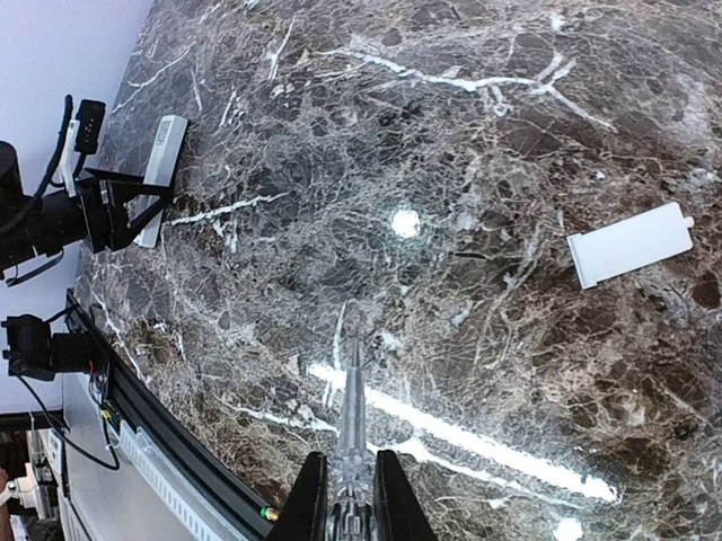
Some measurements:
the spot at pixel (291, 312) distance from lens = 10.6 inches
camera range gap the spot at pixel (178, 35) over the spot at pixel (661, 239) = 12.1 inches
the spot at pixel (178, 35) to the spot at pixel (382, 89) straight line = 15.9 inches
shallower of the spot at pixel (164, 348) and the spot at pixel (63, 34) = The spot at pixel (164, 348)
